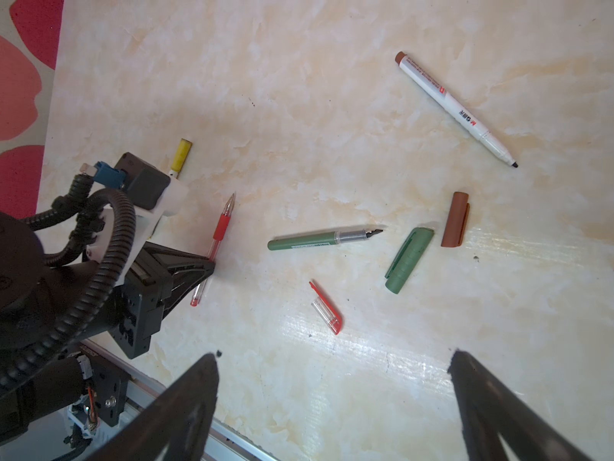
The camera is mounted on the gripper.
Seen from the camera, which direction should I sweep my arm to get from the red pen at x=224, y=218 over to the green pen at x=334, y=237: right or left?
right
For a person facing the camera, which one is on their left, the green pen at x=334, y=237 or the brown cap at x=452, y=241?
the brown cap
Relative to the brown cap at x=452, y=241, is the camera's pointing error a leftward one?
yes
Suppose a sound pulse were emitted from the camera. Which would it hit sooner, the red pen at x=224, y=218 or the brown cap at x=452, y=241?
the brown cap
Measuring each object's horizontal distance from the right edge of the image, which is farther, the red pen at x=224, y=218 or the green cap at x=419, y=239?
the red pen
